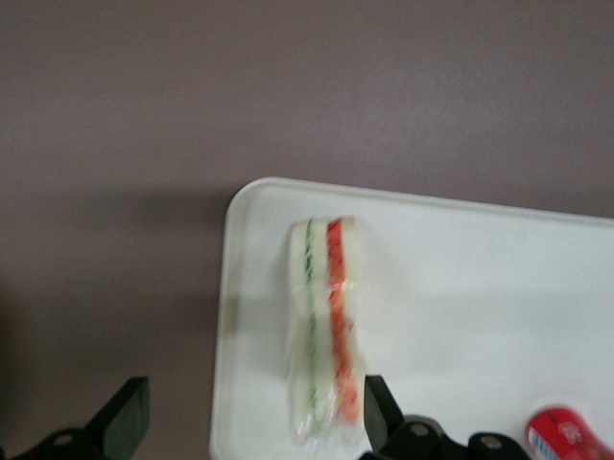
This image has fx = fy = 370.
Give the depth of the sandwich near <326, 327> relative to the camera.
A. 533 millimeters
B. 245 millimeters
B.
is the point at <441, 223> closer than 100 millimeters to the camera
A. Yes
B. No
B.
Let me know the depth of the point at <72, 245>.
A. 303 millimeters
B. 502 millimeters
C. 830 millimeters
A.
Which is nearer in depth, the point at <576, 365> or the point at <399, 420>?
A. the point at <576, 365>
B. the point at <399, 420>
B.
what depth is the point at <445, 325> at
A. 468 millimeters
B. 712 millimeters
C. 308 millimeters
C.
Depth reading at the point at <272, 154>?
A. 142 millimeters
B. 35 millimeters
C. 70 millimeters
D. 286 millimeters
D.
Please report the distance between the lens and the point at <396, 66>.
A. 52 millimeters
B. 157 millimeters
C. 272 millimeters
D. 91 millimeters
C.
